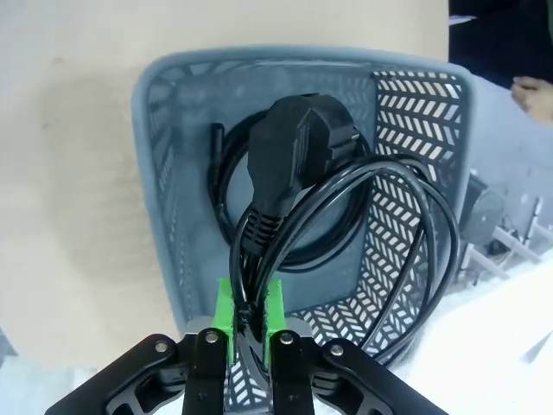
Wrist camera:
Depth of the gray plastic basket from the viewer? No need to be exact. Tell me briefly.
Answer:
Around 26 centimetres.
